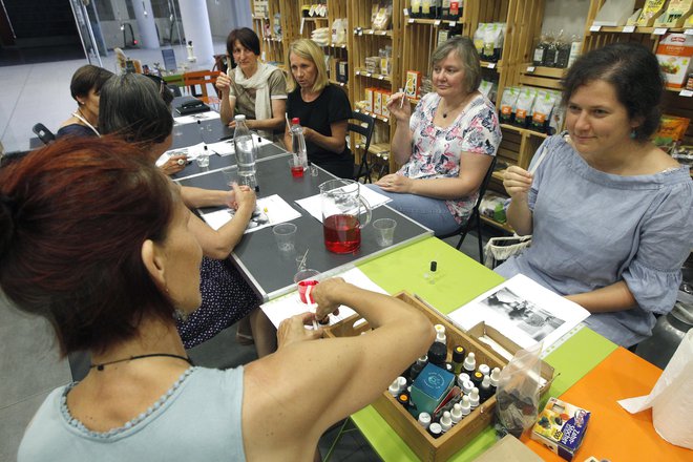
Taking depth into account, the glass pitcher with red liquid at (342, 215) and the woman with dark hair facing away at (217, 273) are 43 cm apart.
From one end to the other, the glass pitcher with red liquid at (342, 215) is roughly 19 cm.
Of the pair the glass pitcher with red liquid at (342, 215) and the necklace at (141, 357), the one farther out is the glass pitcher with red liquid.
